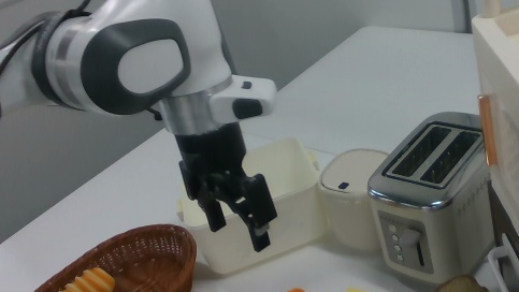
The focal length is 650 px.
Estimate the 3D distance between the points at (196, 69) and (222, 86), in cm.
3.8
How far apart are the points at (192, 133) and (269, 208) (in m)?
0.123
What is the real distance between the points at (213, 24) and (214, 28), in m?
0.005
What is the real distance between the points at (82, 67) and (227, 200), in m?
0.241
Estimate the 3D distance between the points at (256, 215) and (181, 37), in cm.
21.9
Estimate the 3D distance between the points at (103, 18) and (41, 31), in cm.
8.5
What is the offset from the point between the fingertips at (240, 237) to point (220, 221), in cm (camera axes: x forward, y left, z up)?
2.8, 3.0, 1.7
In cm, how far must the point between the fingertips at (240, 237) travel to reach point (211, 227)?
4.7
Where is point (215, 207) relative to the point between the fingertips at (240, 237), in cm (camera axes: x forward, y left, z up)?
1.7, 3.5, 3.7
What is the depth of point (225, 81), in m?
0.715
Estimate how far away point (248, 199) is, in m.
0.742
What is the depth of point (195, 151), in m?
0.734
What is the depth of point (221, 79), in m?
0.713
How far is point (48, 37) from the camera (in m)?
0.641
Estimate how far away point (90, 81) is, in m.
0.601
